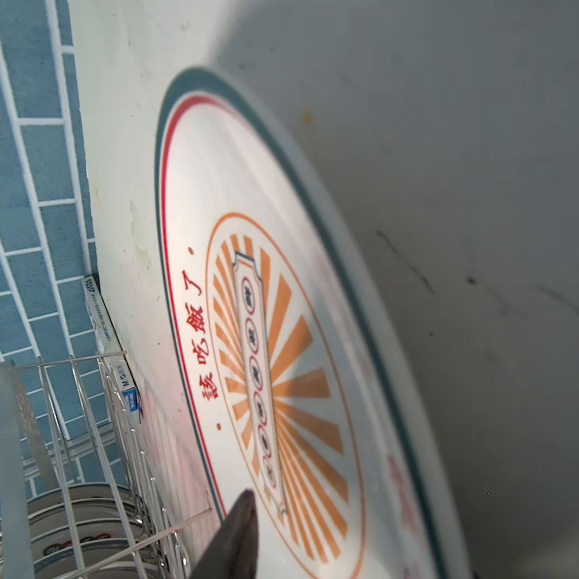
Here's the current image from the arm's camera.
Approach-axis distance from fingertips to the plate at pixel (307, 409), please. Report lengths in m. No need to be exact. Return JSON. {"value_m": 0.02}
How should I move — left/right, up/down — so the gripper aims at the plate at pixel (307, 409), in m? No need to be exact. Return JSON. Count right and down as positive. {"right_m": 0.00, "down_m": -0.01}
